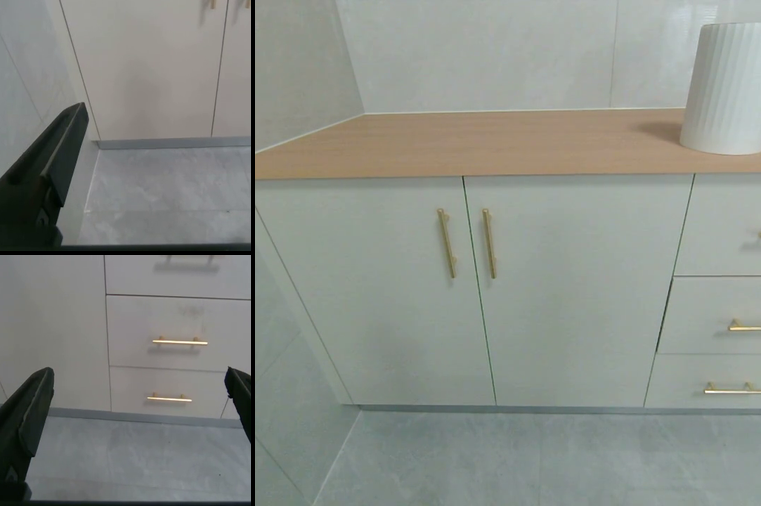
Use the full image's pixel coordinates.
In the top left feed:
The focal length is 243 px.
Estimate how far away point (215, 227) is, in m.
0.732
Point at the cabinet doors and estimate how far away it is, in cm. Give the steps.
Position in the image: (146, 58)
Endpoints: (79, 61), (220, 61)
Span in the image = 220 − 79 = 141 px
True span ≈ 39.0 cm
Depth = focal length × true span / span in the image = 243 × 39.0 / 141 = 67.2 cm
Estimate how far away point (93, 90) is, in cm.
72.9
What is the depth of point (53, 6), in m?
0.573
